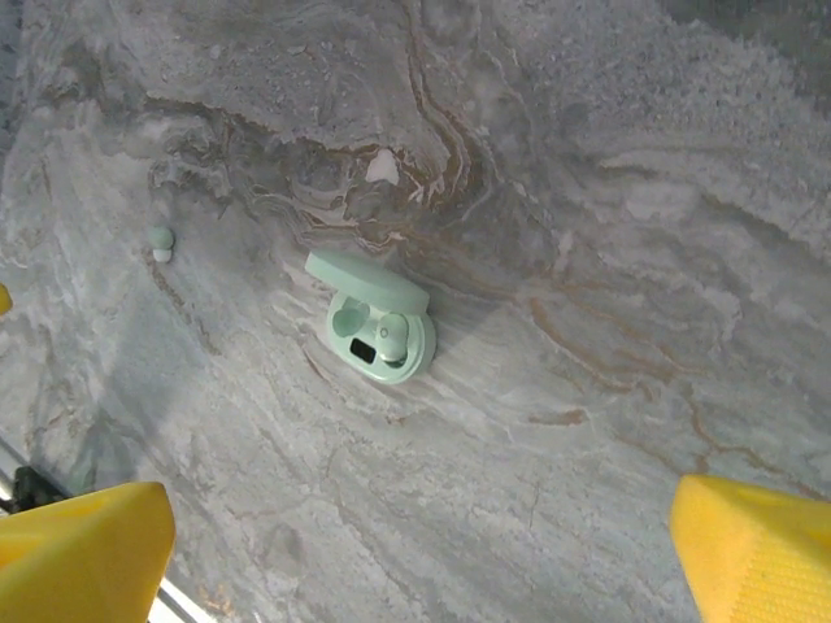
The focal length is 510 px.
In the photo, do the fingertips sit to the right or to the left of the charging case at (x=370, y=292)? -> right
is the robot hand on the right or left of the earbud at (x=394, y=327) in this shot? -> right
